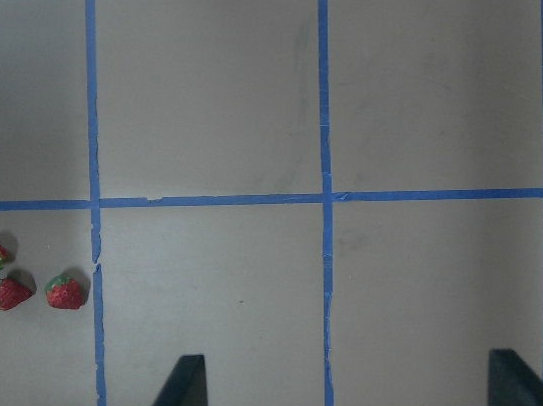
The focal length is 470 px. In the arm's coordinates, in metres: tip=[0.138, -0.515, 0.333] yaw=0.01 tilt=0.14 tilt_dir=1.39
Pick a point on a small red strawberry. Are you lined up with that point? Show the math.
Small red strawberry: pixel (8, 292)
Where the gripper would land: (316, 260)
Gap right in the picture ≈ -0.312 m
Gap up in the picture ≈ -0.023 m
Picture right, in the arm's axes = (cos(yaw), sin(yaw)) = (cos(0.01), sin(0.01)) = (1.000, 0.010)
Picture up, in the arm's axes = (-sin(yaw), cos(yaw)) = (-0.010, 1.000)
Move = gap right · picture right + gap up · picture up = -0.312 · (1.000, 0.010) + (-0.023) · (-0.010, 1.000) = (-0.312, -0.026) m
Target = tip + move = (0.138, -0.515) + (-0.312, -0.026) = (-0.174, -0.541) m
Length of the move = √((-0.312)² + (-0.026)²) = 0.313 m
Lined up (within 0.02 m)? 0.313 ≥ 0.02, so no
